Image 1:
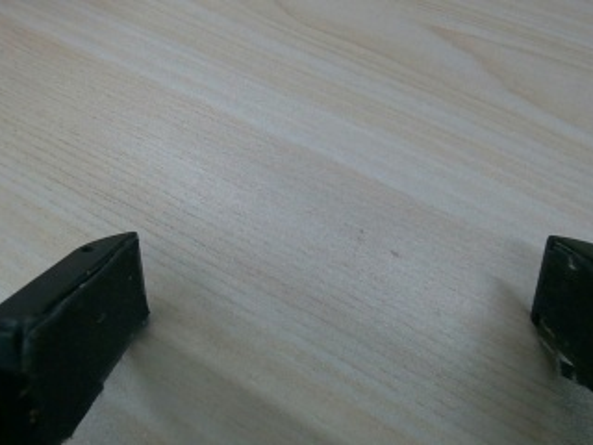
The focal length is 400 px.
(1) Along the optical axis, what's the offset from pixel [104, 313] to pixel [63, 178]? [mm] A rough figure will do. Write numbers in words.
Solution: fifty-one millimetres
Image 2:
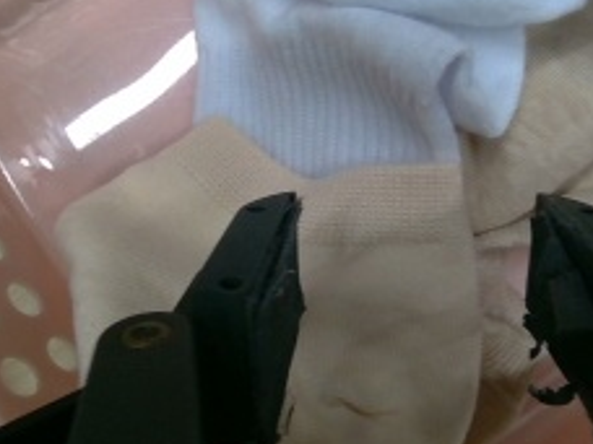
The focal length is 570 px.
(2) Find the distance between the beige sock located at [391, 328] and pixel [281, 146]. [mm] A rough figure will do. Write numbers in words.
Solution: fifty-one millimetres
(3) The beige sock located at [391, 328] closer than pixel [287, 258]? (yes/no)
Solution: no
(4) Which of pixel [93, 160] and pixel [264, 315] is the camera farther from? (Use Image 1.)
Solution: pixel [93, 160]
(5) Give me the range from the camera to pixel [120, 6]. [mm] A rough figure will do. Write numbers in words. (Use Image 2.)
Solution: one hundred fifty-four millimetres
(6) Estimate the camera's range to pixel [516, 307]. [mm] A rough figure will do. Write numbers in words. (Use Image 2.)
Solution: one hundred thirty-one millimetres
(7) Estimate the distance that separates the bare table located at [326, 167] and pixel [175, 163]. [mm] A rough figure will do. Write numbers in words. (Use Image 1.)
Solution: forty-seven millimetres
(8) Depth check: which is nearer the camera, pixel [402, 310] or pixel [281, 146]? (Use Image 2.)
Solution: pixel [402, 310]
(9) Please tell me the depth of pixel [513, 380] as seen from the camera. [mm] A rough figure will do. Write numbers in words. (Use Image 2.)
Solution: one hundred thirty-four millimetres
